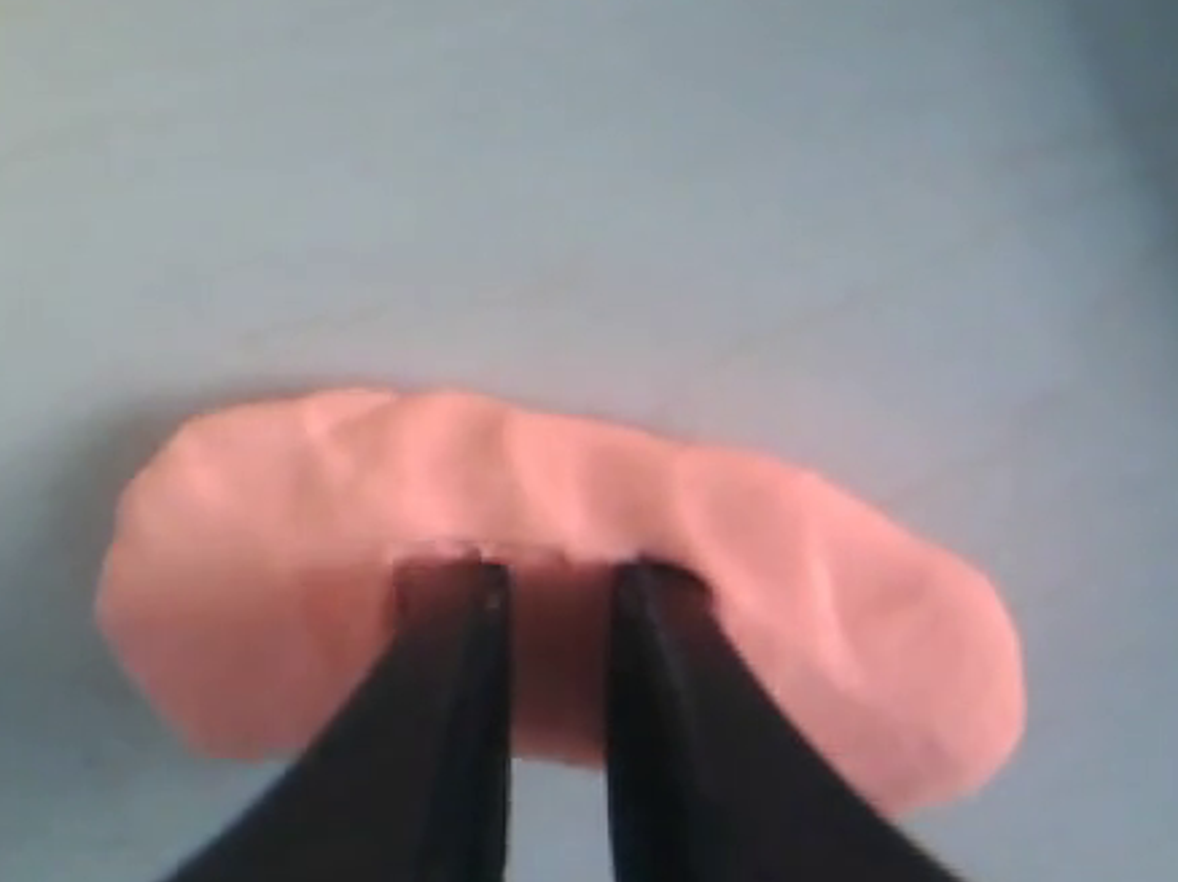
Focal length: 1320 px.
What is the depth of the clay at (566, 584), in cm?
11.8
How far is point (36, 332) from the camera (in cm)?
13.6
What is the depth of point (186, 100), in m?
0.12
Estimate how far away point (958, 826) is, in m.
0.14
